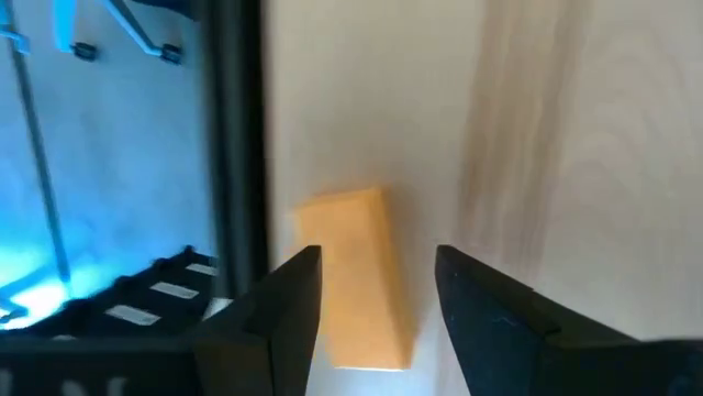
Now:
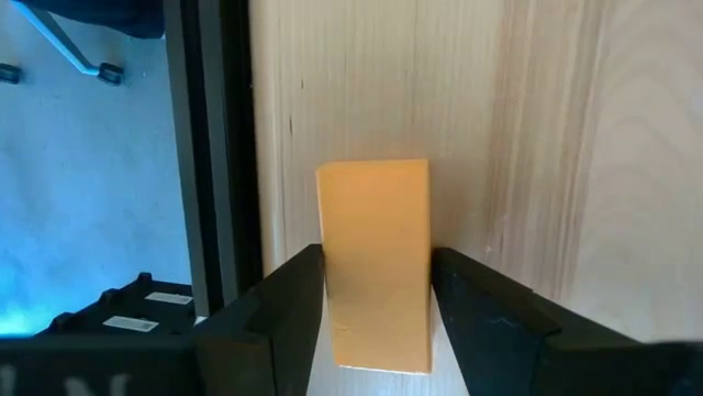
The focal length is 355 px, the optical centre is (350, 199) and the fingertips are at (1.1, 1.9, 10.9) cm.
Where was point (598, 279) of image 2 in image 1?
[558, 264]
